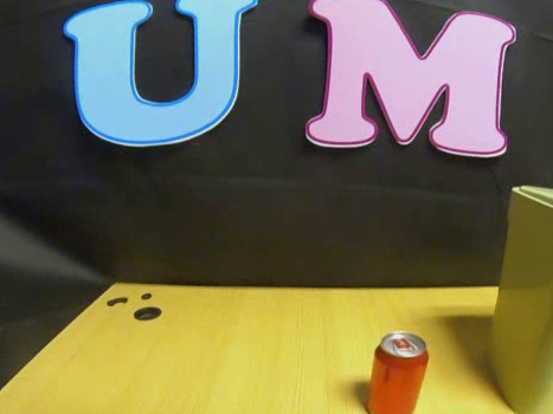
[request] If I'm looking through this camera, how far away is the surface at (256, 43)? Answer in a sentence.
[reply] Measured from the camera, the surface at (256, 43) is 23.3 inches away.
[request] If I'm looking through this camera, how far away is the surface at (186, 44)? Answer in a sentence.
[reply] Measured from the camera, the surface at (186, 44) is 23.1 inches away.
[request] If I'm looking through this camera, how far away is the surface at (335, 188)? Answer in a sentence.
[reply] Measured from the camera, the surface at (335, 188) is 26.1 inches away.
